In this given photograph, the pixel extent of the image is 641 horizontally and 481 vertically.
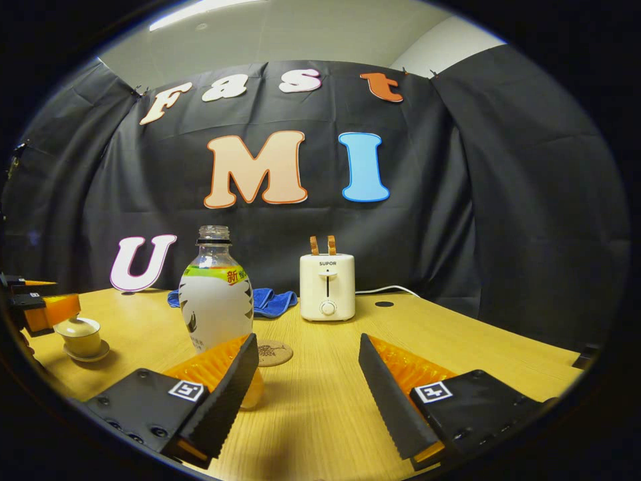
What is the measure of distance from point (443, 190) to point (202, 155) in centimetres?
98.4

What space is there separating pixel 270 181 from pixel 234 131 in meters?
0.313

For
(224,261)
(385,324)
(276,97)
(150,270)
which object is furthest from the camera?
(276,97)

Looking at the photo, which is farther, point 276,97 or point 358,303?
point 276,97

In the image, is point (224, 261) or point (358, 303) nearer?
point (224, 261)

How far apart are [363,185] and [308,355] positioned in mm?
639

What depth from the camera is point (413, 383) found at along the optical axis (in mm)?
76

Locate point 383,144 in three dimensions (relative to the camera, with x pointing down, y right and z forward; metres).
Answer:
(-0.430, 0.252, 0.734)

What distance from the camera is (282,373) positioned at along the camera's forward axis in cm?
23.4

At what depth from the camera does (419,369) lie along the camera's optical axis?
0.087 metres

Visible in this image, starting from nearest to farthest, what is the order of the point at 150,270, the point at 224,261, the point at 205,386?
the point at 205,386
the point at 224,261
the point at 150,270

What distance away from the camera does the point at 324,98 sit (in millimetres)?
728

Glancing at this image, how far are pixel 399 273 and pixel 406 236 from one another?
0.155 metres

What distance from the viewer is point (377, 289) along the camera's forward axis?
73.6 centimetres

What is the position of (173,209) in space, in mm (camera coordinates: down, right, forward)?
(-154, -619, 729)

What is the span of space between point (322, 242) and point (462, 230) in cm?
57.5

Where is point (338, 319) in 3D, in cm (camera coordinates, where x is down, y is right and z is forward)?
(20.8, 4.2, 45.9)

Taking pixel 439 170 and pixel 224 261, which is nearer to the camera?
pixel 224 261

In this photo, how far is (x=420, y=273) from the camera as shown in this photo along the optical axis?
0.738 meters

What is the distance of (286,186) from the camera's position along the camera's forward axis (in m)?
0.716

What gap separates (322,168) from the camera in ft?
2.386

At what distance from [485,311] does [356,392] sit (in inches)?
31.36

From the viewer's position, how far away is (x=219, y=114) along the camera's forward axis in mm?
702
